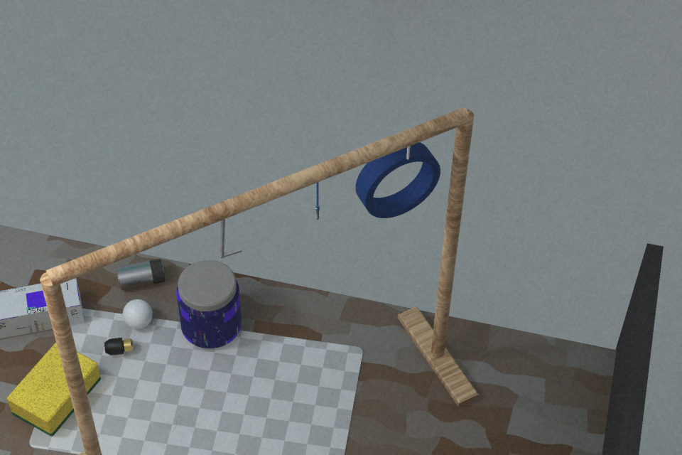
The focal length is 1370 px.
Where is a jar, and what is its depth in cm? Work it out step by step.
Pixel: (209, 304)
Endpoints: (205, 260), (212, 348)
Size in pixels = √((212 − 205)² + (348 − 260)²) = 88 px
Physical size ≈ 11.9 cm
Depth = focal length × physical size / size in pixels = 1370 × 11.9 / 88 = 185.3 cm
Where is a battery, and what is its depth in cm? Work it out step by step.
Pixel: (141, 274)
Endpoints: (119, 278), (163, 270)
Size in pixels = √((163 − 119)² + (278 − 270)²) = 45 px
Physical size ≈ 6.1 cm
Depth = focal length × physical size / size in pixels = 1370 × 6.1 / 45 = 185.7 cm
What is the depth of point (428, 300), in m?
2.959
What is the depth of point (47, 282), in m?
1.327
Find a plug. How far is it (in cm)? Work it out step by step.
Pixel: (118, 345)
Endpoints: (104, 347), (132, 344)
Size in pixels = √((132 − 104)² + (347 − 344)²) = 28 px
Physical size ≈ 3.7 cm
Depth = focal length × physical size / size in pixels = 1370 × 3.7 / 28 = 181.0 cm
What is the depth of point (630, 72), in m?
3.410
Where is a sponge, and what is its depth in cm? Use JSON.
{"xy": [49, 392], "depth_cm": 174.9}
